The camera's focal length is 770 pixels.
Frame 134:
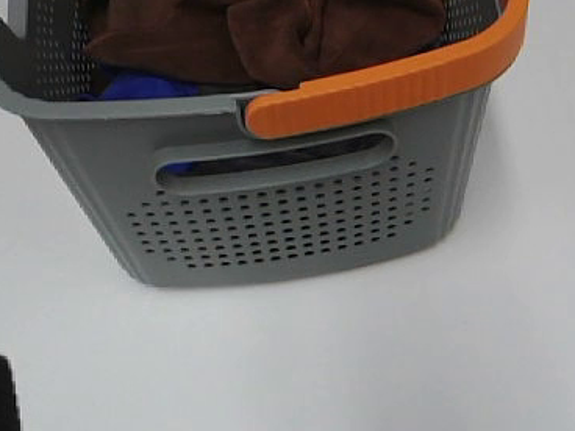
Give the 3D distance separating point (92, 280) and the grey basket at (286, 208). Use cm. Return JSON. {"estimate_cm": 16.6}
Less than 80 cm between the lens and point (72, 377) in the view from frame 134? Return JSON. {"estimate": true}
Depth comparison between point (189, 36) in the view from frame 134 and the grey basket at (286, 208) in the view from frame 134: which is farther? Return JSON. {"estimate": "point (189, 36) in the view from frame 134"}
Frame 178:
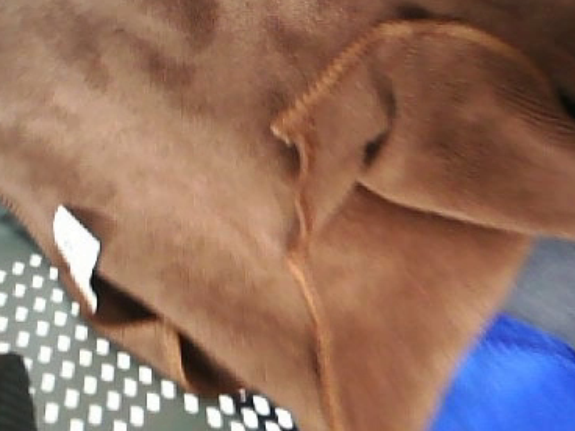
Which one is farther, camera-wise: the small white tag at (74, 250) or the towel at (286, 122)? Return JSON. {"estimate": "small white tag"}
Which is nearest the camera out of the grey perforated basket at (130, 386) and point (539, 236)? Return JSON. {"estimate": "point (539, 236)"}
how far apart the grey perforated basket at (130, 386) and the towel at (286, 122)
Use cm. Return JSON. {"estimate_cm": 13.3}
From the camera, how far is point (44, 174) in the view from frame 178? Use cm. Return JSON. {"estimate_cm": 30.3}
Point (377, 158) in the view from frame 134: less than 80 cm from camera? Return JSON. {"estimate": true}
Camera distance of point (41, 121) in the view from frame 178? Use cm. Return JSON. {"estimate_cm": 29.8}
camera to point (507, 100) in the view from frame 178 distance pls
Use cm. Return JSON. {"estimate_cm": 21.0}
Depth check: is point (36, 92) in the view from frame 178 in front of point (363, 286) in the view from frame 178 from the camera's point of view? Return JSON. {"estimate": false}
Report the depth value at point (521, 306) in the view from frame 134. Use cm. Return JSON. {"estimate_cm": 47.4}
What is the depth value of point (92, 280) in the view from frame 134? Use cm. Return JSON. {"estimate_cm": 51.5}
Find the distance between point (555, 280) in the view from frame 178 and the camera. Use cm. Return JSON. {"estimate_cm": 23.9}
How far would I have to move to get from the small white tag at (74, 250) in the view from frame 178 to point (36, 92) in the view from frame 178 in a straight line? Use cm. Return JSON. {"estimate_cm": 6.1}
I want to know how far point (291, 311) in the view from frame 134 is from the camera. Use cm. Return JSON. {"estimate_cm": 48.8}
